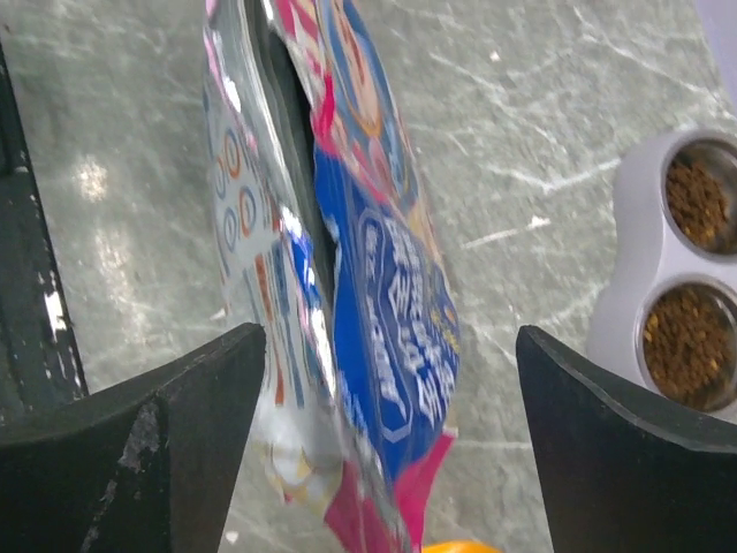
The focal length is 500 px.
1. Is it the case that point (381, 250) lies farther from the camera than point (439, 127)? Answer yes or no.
No
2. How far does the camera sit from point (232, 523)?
About 406 mm
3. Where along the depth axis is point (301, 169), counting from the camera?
About 141 mm
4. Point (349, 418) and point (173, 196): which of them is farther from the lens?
Point (173, 196)
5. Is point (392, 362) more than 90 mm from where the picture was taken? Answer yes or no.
Yes
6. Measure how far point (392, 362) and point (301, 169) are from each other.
About 67 mm
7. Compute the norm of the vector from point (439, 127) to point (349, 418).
About 396 mm
